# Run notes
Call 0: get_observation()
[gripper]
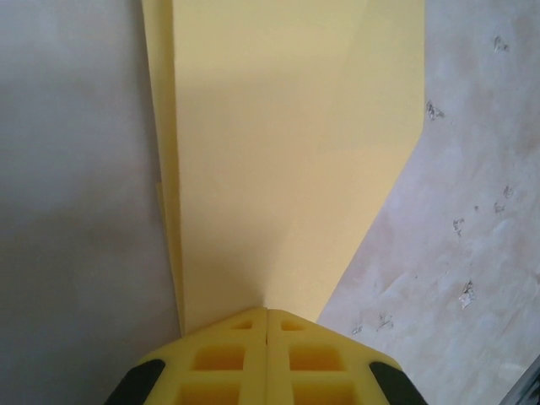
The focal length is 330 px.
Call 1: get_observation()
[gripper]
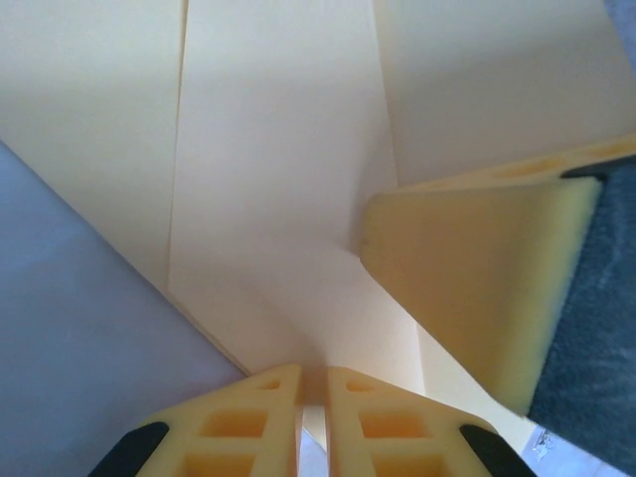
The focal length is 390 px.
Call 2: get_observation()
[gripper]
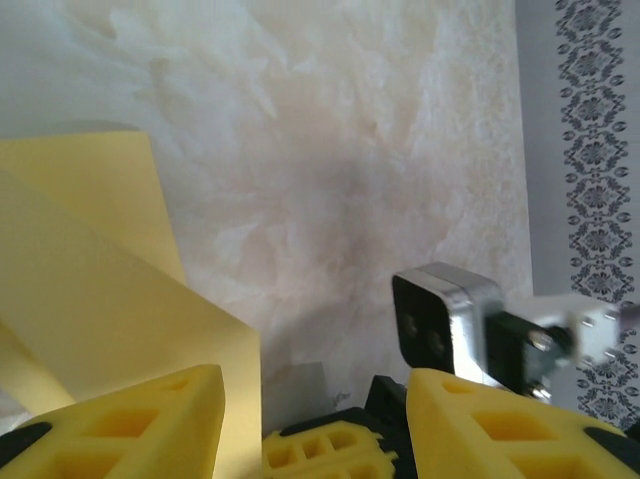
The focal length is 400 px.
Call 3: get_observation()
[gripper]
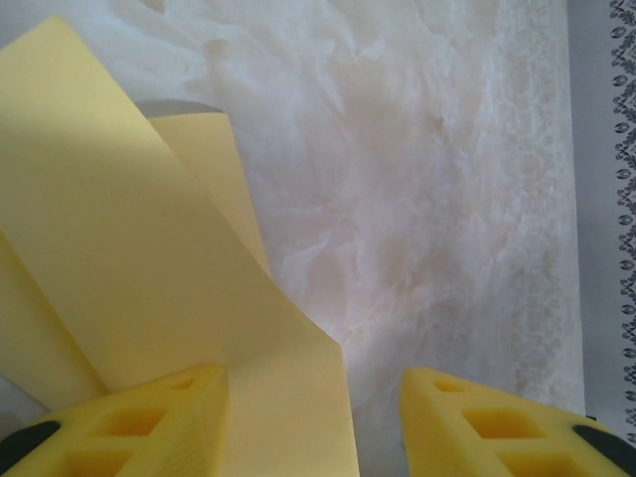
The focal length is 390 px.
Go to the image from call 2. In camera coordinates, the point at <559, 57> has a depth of 53 cm.
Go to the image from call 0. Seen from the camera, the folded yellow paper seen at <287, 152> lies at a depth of 9 cm.
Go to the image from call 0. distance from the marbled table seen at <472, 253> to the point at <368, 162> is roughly 9 cm
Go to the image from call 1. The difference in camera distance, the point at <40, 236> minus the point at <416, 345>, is -5 cm.
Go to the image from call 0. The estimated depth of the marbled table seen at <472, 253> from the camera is 16 cm.
